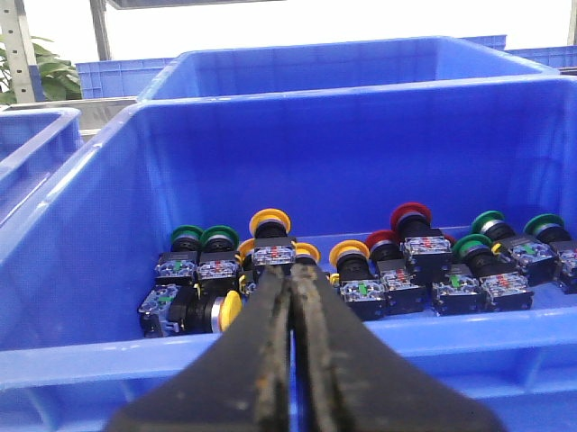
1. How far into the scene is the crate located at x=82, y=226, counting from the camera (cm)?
27.2
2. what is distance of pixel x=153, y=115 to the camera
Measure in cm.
41.0
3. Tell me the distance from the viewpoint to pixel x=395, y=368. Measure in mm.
70
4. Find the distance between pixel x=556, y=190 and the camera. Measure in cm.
44.5
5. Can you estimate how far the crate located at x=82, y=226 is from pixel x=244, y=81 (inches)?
19.6
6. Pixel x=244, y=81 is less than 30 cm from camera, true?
No.
